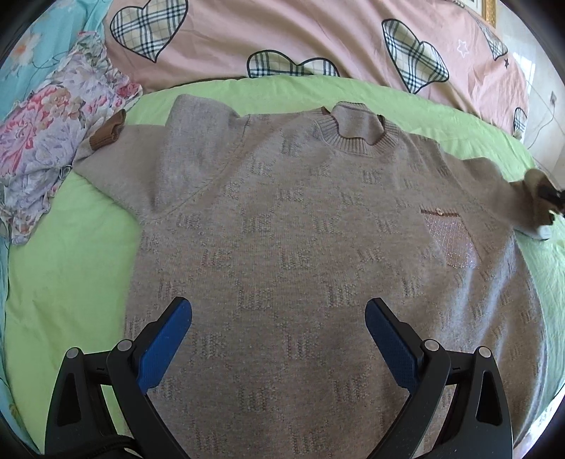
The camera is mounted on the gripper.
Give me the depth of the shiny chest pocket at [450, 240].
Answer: About 18.8 centimeters.
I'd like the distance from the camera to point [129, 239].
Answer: Point [129, 239] sits about 18.1 centimeters away.
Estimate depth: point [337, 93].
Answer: About 34.5 centimeters.
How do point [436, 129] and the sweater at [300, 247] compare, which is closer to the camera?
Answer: The sweater at [300, 247], by the look of it.
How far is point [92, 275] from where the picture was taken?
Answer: 15.5 centimeters, roughly.
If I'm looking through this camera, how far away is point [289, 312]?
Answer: That's 14.7 centimeters.
